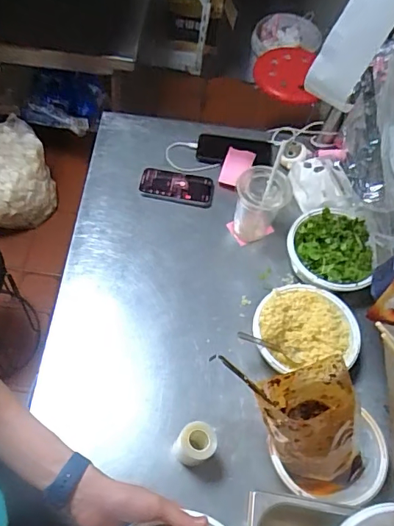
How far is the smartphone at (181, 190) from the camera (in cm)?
95.5
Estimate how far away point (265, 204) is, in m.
0.836
